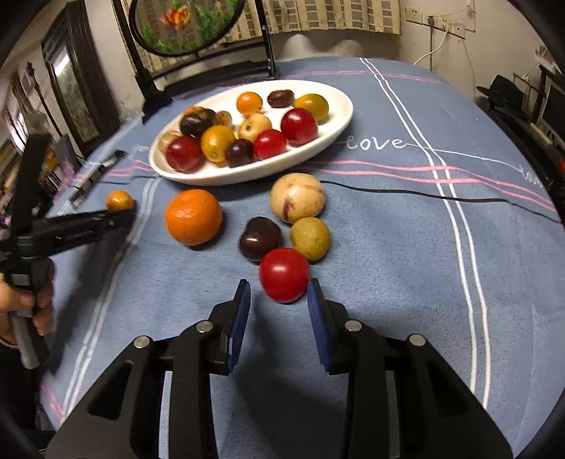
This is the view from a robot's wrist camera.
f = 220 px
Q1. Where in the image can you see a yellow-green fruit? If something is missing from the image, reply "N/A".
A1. x=310, y=238

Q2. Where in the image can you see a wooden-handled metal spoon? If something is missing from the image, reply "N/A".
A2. N/A

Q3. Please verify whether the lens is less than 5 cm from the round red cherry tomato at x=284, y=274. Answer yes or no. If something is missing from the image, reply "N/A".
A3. No.

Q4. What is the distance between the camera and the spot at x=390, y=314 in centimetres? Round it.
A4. 11

